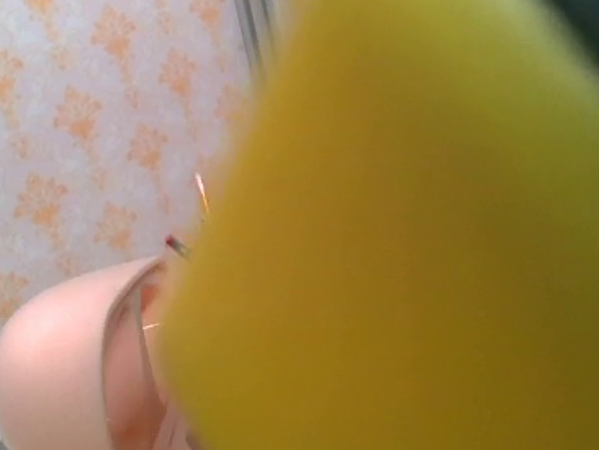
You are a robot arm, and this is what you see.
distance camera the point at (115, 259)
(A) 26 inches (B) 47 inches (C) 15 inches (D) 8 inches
(A)
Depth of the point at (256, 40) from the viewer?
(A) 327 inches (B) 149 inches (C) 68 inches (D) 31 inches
(D)
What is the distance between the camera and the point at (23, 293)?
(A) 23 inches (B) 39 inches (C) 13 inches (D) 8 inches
(A)
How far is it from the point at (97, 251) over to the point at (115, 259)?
1 inch
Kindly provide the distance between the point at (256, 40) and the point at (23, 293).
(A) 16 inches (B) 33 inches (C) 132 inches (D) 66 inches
(A)
